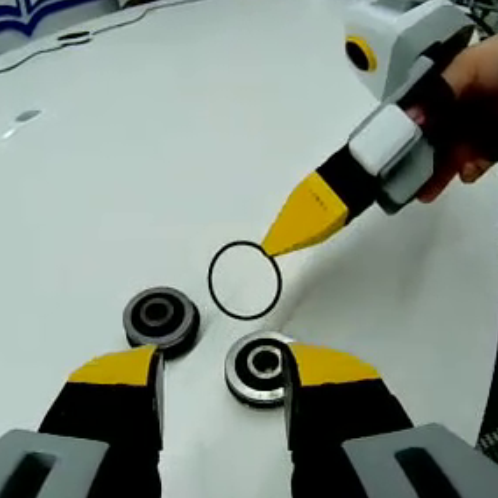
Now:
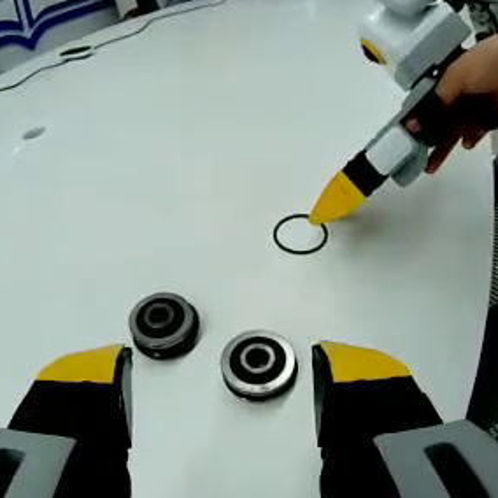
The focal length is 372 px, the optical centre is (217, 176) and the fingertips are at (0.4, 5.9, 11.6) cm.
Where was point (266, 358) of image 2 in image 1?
[275, 362]
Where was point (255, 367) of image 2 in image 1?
[262, 371]
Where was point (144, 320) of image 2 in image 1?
[140, 316]
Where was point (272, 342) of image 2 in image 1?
[281, 345]
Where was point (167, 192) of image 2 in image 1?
[164, 180]
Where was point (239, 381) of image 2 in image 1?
[245, 386]
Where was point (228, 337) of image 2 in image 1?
[233, 338]
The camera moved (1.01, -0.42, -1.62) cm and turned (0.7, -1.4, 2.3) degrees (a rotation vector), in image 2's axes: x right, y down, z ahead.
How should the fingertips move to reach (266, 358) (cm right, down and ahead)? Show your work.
Same point in image 1: (275, 362)
Lens distortion: too large to triangulate
Depth by eye ≈ 19.0 cm
Right of the camera ≈ 2.8 cm
Down from the camera ≈ 10.2 cm
From the fingertips = (right, down, depth) - fingertips = (2.8, 10.2, 19.0) - (0.4, 5.9, 11.6) = (2.4, 4.3, 7.4) cm
Between the fingers? no
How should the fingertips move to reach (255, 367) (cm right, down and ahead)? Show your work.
Same point in image 1: (262, 371)
Lens distortion: significant, but it mostly cancels in the depth
Without the rotation = (262, 371) rotated by (-0.7, 1.4, -2.3) degrees = (280, 375)
Disparity in x = 280 - 255 = 25 px
Pixels from centre = 280 - 217 = 63 px
Depth = (focal length · move right - pixels from centre · move ahead) / disparity = (372 · 1.01 - 63 · (-1.62)) / 25 = (375.72 - (-102.06)) / 25 = 477.78 / 25 = 19.1 cm
Right of the camera ≈ 2.1 cm
Down from the camera ≈ 10.9 cm
From the fingertips = (right, down, depth) - fingertips = (2.1, 10.9, 19.1) - (0.4, 5.9, 11.6) = (1.7, 5.0, 7.5) cm
Between the fingers? no
